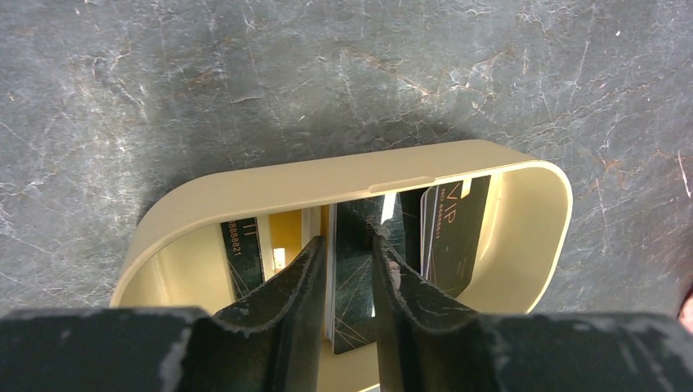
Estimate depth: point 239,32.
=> Approximately 12.0 centimeters.
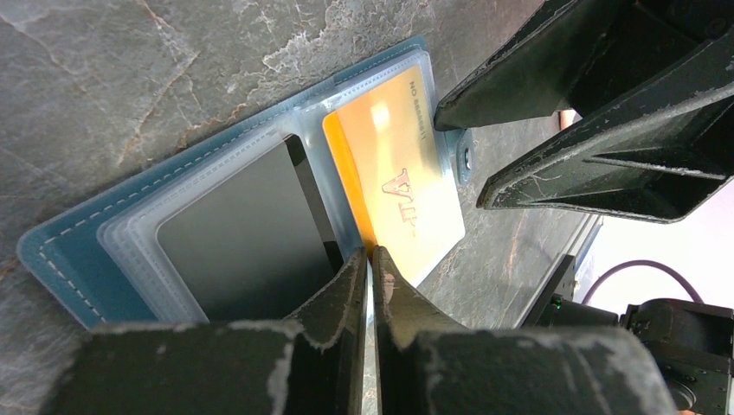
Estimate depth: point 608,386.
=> Approximately 3.0 centimeters.
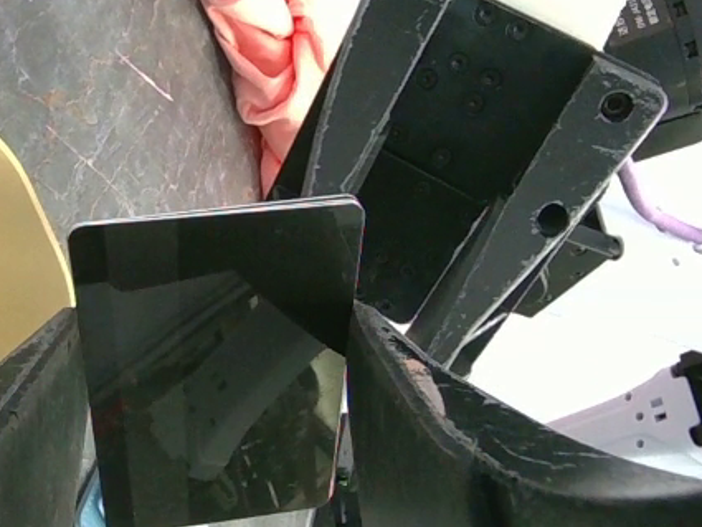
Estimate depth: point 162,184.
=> Approximately 40.7 centimeters.
